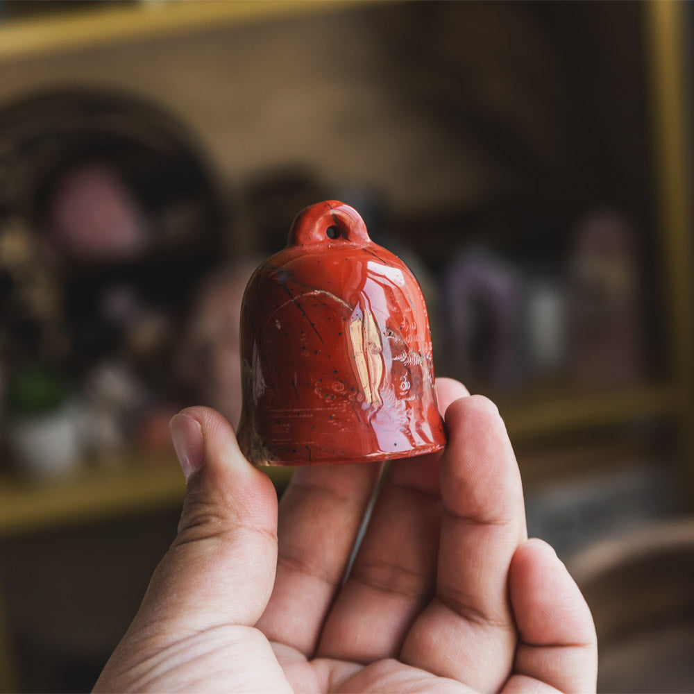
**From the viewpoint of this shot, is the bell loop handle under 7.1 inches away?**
nope

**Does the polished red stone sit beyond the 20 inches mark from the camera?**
nope

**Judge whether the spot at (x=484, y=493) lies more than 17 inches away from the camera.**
nope

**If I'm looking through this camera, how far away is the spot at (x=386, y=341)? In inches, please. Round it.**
Depth: 10 inches.

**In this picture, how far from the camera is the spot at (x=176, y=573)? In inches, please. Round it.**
Close to 10 inches.

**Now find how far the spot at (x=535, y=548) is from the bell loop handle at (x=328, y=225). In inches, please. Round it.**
It comes to 4 inches.

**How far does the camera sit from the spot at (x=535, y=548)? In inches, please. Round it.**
Maybe 11 inches.

